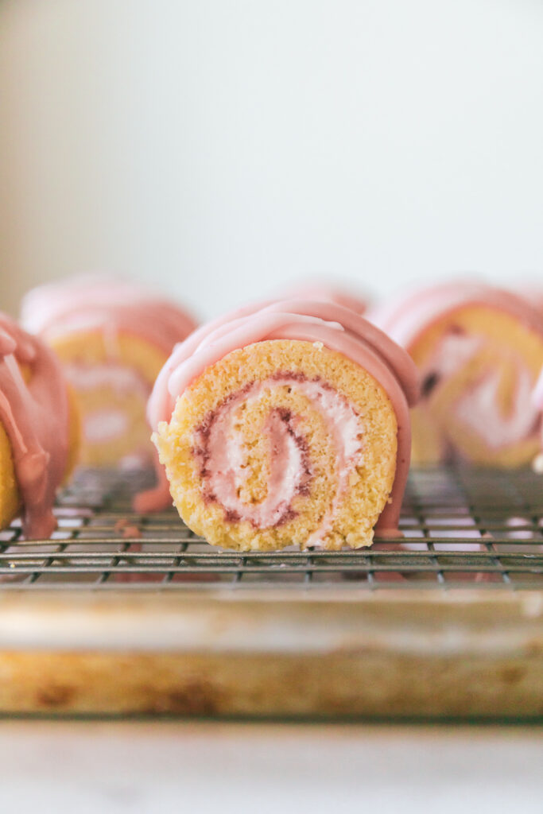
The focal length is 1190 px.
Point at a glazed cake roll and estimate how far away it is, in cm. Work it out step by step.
Pixel: (285, 428)
Endpoints: (153, 435), (407, 420)
Size in pixels = √((407 − 153)² + (435 − 420)²) = 254 px
Physical size ≈ 6.0 cm
Distance = focal length × physical size ÷ size in pixels = 1190 × 6.0 ÷ 254 = 28.1 cm
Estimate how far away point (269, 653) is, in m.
0.239
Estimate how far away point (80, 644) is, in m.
0.241
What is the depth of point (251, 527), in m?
0.282
